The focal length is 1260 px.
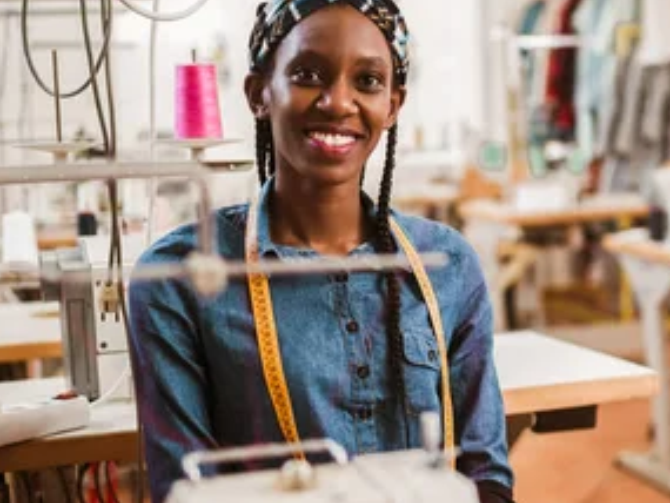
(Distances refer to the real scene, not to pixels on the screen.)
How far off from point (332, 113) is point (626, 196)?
4797mm

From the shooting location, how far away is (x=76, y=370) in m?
2.30

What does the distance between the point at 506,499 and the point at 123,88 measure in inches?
205

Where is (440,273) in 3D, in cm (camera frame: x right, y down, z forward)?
(14, 3, 163)

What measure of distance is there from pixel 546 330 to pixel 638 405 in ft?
3.53

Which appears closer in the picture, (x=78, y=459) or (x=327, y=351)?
(x=327, y=351)

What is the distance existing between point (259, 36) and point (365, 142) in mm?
184

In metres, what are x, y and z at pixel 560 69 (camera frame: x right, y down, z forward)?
(1.22, -0.99, 6.77)

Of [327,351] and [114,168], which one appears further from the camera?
[327,351]

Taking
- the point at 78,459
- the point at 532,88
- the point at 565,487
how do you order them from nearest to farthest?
the point at 78,459
the point at 565,487
the point at 532,88

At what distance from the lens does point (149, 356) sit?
4.94 ft

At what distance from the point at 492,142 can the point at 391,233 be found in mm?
5039

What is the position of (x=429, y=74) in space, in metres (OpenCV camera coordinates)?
(0.57, -1.07, 7.63)

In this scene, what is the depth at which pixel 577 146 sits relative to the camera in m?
6.67

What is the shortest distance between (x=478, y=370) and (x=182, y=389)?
388 mm

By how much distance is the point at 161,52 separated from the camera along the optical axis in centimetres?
684

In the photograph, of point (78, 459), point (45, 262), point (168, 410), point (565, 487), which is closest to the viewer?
point (168, 410)

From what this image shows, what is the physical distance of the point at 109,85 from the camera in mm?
1639

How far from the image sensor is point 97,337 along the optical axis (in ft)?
7.39

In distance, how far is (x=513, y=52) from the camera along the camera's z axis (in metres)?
6.91

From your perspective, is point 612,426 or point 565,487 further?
point 612,426

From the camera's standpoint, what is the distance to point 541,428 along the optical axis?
8.03ft

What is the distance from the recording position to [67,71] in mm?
4409
